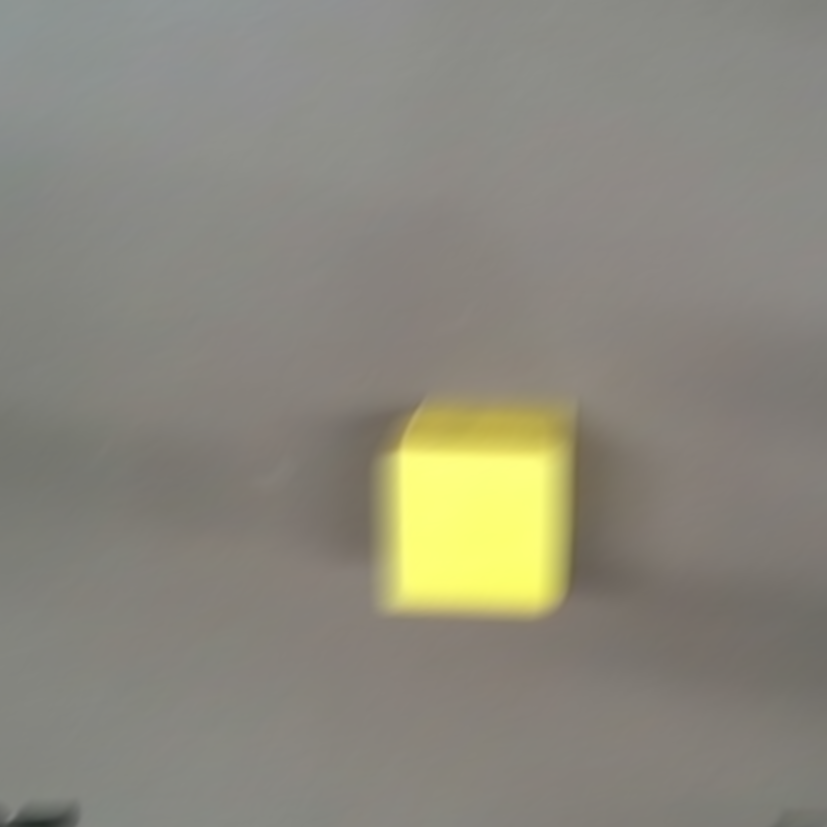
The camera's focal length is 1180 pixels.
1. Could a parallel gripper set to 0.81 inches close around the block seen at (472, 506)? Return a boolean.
False
